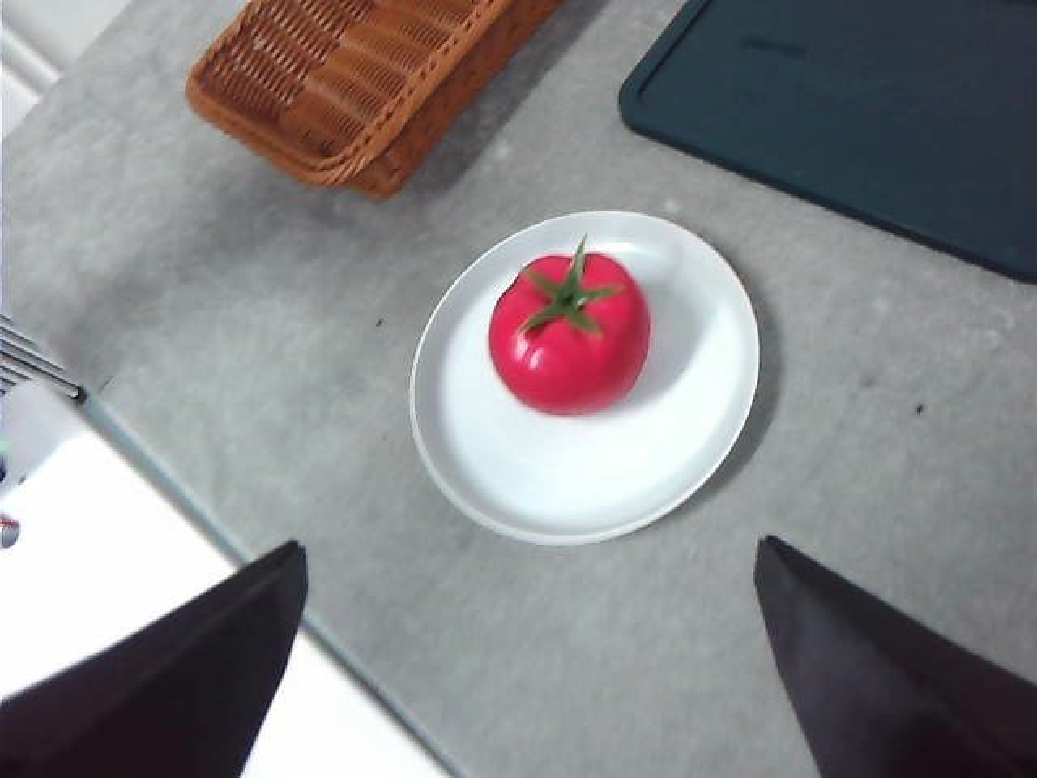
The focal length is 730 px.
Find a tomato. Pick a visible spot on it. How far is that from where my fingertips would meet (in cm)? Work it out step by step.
Where the fingertips would meet: pixel (537, 562), depth ≈ 12.3 cm
Tomato: pixel (571, 324), depth ≈ 33.6 cm
Forward = object depth - fingertip depth = 33.6 - 12.3 = 21.3 cm
Right of the fingertips ≈ 1.7 cm
Down from the fingertips ≈ -5.8 cm
Straight-line distance = √(forward² + right² + down²) = √(21.3² + 1.7² + (-5.8)²) = 22.1 cm
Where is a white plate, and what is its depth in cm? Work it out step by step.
Location: (538, 477)
Edges: (412, 377), (755, 377)
Size in the image = 755 - 412 = 343 px
Physical size ≈ 18.3 cm
Distance = focal length · physical size / size in the image = 730 · 18.3 / 343 = 38.9 cm
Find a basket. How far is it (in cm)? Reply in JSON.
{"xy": [341, 89], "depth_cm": 54.1}
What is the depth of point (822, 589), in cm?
10.1
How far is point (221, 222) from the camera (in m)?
0.537
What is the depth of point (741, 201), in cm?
40.4
